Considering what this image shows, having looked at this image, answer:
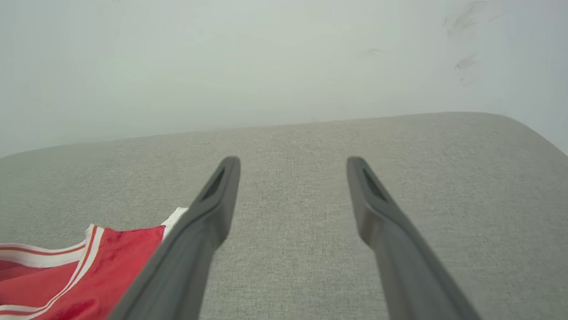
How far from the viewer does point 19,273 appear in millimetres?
277

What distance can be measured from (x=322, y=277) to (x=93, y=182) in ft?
1.235

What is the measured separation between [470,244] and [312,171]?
0.185 meters

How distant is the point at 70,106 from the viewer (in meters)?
0.740

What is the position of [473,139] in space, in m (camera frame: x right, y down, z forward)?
(0.274, -0.029, 0.377)

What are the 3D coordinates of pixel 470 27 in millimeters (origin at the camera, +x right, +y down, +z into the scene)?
(393, -278, 534)

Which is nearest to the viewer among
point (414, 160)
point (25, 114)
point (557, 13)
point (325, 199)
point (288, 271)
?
point (288, 271)

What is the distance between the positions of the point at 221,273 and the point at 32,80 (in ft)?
2.724

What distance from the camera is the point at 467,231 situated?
0.826ft

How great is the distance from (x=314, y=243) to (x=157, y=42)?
0.598 meters

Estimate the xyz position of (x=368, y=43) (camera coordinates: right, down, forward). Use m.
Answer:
(0.184, -0.255, 0.573)

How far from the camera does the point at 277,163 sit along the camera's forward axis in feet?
1.250

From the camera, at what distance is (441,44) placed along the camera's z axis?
55.8 cm

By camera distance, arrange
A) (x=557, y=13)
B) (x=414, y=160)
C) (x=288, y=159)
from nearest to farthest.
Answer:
1. (x=414, y=160)
2. (x=288, y=159)
3. (x=557, y=13)

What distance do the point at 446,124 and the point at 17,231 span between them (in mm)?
631

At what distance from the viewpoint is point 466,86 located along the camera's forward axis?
23.73 inches

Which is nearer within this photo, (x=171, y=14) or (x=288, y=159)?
(x=288, y=159)

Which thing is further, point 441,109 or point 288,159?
point 441,109

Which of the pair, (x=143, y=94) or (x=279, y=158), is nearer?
(x=279, y=158)

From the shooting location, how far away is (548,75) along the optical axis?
1.865 ft

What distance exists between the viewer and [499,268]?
220 mm

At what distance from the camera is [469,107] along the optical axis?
631 millimetres

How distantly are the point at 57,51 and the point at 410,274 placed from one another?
2.918ft
